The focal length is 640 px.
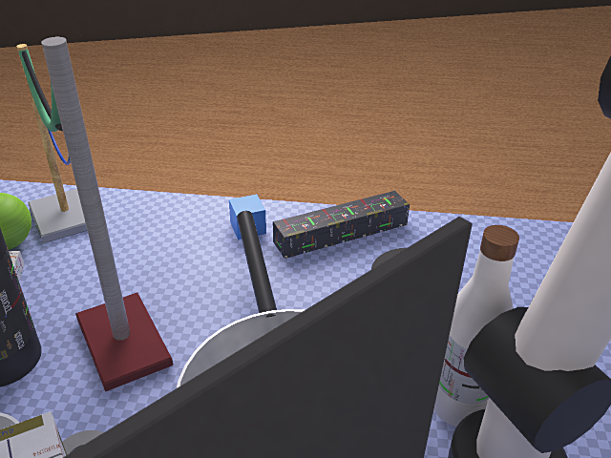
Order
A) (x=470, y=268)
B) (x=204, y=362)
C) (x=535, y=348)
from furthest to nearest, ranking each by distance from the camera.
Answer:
(x=470, y=268) > (x=204, y=362) > (x=535, y=348)

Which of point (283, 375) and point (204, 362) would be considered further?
point (204, 362)

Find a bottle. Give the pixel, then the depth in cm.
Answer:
(472, 318), 59.4 cm

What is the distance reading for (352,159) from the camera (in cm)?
245.0

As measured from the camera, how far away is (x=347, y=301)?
265mm

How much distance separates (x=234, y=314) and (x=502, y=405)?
37.1 centimetres

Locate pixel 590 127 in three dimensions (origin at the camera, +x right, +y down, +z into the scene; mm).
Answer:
(1159, -414, 2668)

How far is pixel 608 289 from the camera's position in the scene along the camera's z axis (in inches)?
18.39

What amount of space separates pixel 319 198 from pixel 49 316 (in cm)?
150.3

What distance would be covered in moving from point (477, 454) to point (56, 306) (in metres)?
0.53

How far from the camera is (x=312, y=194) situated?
226.2cm

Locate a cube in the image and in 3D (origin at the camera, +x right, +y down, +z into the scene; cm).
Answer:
(248, 205), at (-8.2, -3.4, 92.1)

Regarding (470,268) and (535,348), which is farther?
(470,268)

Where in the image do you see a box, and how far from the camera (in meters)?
(340,223), 0.900 meters

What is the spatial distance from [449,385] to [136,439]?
49.1 centimetres

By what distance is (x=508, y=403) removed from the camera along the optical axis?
526 mm

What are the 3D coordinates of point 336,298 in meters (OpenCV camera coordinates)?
(0.013, 0.028, 0.265)

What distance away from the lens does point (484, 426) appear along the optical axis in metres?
0.59

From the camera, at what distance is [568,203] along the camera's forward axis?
222.9cm

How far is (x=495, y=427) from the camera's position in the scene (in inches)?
22.39
